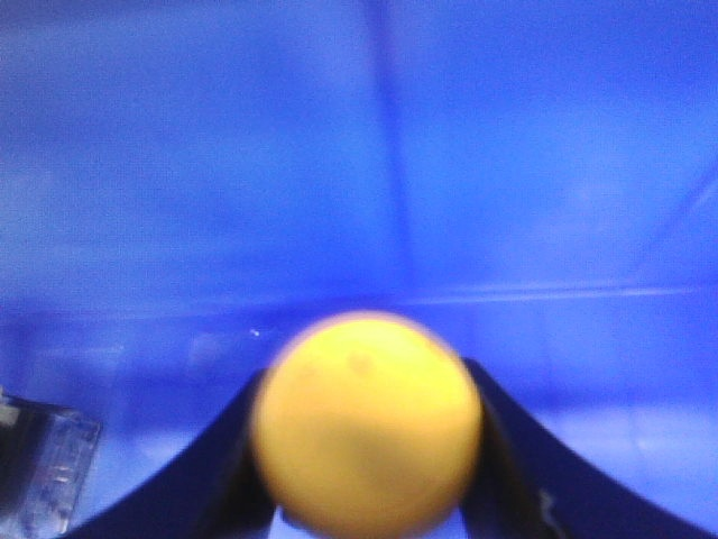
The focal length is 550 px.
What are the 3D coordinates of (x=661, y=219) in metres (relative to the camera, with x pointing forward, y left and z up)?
(0.143, -0.078, 0.010)

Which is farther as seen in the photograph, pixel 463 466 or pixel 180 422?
pixel 180 422

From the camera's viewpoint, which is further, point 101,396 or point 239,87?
point 101,396

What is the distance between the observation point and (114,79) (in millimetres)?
95

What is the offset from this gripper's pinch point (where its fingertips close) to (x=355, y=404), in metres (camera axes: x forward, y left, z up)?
(-0.023, 0.003, 0.007)

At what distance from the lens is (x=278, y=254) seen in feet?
0.528

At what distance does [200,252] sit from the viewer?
16.0 cm

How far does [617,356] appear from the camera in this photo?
0.157m

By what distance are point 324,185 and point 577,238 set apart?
0.072 m

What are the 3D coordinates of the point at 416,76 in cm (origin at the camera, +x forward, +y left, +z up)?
(9.4, -1.0, 3.0)

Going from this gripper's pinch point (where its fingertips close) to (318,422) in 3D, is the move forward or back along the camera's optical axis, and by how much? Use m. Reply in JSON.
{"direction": "back", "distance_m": 0.024}

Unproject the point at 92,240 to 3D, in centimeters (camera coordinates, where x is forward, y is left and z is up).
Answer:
(15.4, 7.3, 0.4)

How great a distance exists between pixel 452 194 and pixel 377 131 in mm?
31

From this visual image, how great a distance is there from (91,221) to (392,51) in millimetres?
95

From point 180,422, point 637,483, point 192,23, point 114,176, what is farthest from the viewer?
point 180,422

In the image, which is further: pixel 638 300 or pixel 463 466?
pixel 638 300

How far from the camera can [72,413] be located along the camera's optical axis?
6.38 inches

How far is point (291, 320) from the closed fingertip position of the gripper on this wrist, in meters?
0.065

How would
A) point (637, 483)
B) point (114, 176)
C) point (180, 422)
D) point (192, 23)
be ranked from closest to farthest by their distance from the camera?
1. point (192, 23)
2. point (114, 176)
3. point (637, 483)
4. point (180, 422)

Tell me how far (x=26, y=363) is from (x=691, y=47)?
0.194 meters

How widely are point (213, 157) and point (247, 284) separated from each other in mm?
68

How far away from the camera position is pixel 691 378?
0.153 metres

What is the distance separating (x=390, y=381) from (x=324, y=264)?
75mm

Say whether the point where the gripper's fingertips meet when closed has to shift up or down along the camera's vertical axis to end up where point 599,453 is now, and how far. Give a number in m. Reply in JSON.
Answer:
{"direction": "down", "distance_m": 0.021}

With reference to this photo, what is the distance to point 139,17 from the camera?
8.3 cm

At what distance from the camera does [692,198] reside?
133 millimetres

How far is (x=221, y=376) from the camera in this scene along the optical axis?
170 mm
